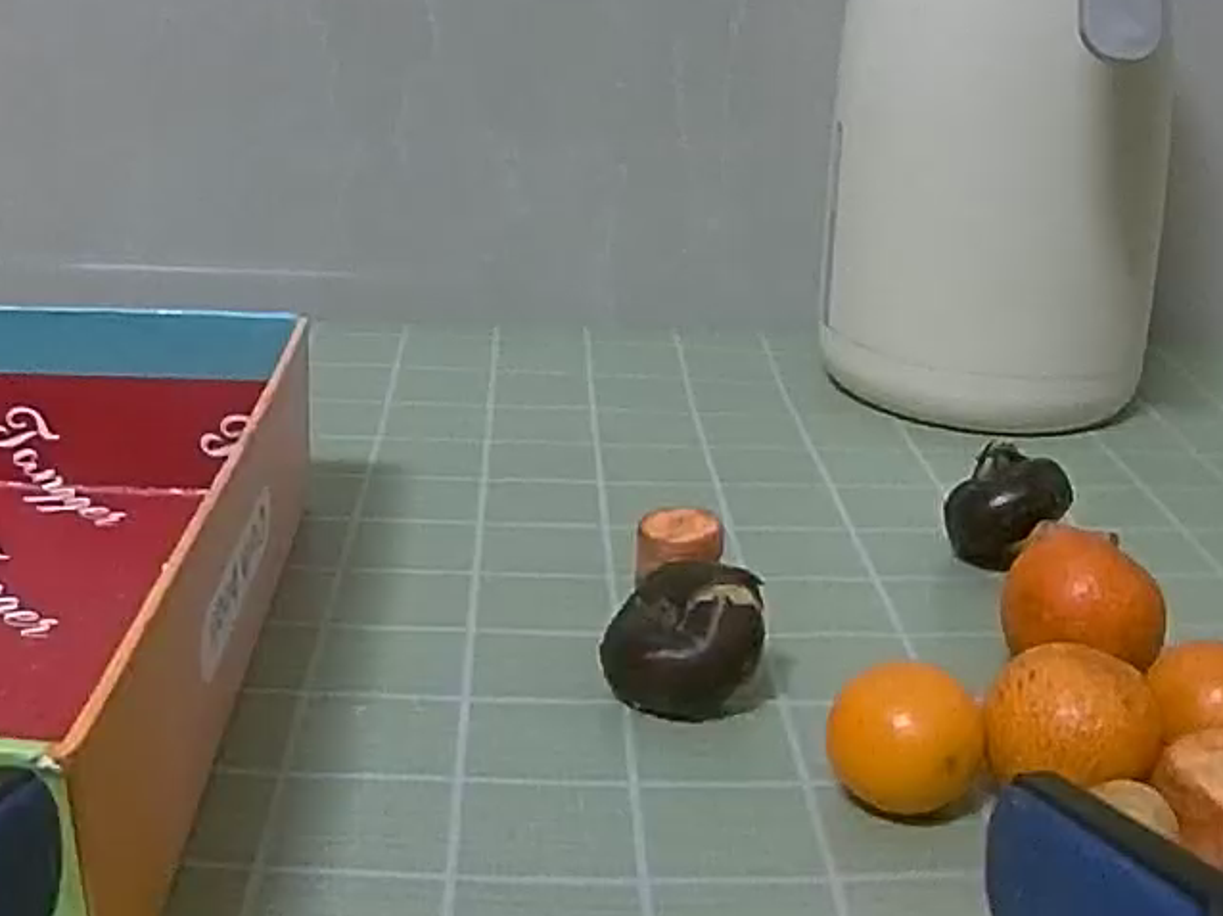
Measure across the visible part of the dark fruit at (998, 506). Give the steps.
Real span ≈ 3.7 cm
Edges: (954, 551), (1046, 459)
Span in pixels = √((1046 − 954)² + (551 − 459)²) = 130 px
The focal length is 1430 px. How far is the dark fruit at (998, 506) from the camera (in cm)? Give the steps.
Depth = focal length × real span / span in pixels = 1430 × 3.7 / 130 = 40.7 cm
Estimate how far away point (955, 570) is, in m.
0.394
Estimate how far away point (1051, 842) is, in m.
0.123
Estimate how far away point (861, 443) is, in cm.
48.6
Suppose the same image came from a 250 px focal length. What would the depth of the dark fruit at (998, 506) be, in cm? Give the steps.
Depth = focal length × real span / span in pixels = 250 × 3.7 / 130 = 7.1 cm
